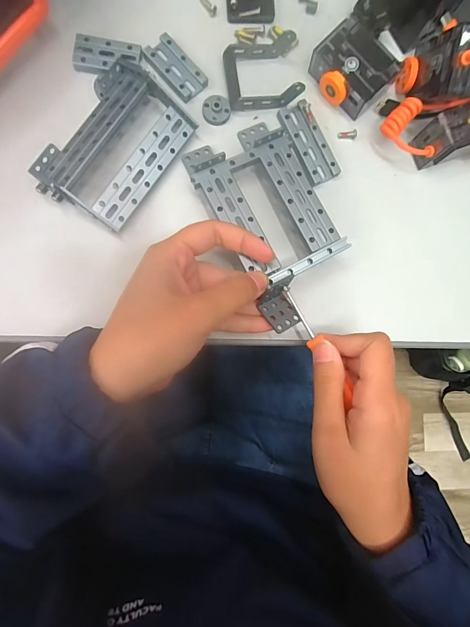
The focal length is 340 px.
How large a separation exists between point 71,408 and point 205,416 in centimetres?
24.3

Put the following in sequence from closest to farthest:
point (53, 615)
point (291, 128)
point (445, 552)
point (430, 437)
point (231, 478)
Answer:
1. point (53, 615)
2. point (445, 552)
3. point (291, 128)
4. point (231, 478)
5. point (430, 437)

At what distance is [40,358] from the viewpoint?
203 mm

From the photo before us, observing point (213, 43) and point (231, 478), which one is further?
point (231, 478)

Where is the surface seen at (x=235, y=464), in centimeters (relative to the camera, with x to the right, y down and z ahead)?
(0.1, 16.7, 37.8)

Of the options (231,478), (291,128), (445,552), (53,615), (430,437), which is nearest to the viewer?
(53,615)

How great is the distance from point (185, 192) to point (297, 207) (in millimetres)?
87

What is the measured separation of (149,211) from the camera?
0.257 metres

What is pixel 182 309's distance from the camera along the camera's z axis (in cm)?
18.5

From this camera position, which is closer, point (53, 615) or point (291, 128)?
point (53, 615)

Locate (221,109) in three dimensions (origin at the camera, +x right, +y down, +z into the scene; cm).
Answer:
(-1.1, -15.7, 26.3)

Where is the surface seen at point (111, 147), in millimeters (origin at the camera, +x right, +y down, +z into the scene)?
(-93, -126, 259)

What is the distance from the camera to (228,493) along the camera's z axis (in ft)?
1.117

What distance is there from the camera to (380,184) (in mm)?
275

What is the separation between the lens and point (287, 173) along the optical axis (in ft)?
0.809

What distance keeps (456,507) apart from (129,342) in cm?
105.9

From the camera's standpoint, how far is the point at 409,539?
213mm

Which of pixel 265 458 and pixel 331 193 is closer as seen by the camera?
pixel 331 193

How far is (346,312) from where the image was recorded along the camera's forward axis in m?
0.260

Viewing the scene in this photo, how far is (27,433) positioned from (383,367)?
0.204m

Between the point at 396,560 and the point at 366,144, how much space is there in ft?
0.974

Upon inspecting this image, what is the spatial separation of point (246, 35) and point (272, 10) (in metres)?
0.029

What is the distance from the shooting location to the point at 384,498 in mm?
206
